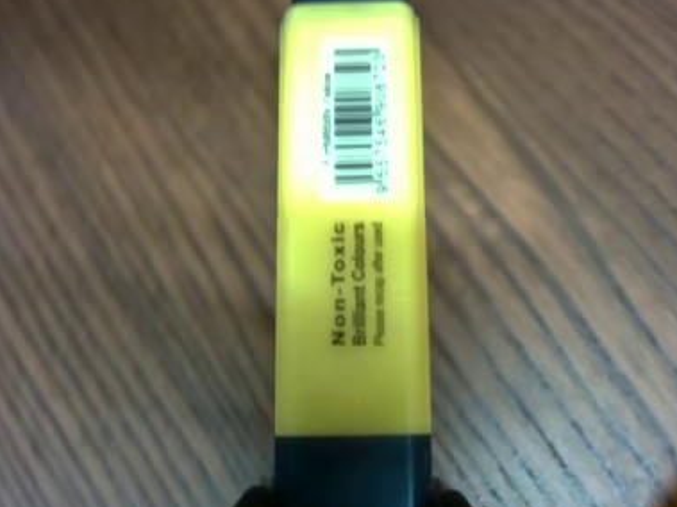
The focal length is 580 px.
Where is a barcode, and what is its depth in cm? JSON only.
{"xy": [358, 75], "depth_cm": 9.8}
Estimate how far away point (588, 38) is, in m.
0.12
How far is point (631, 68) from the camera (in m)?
0.12
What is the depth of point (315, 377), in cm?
8.8
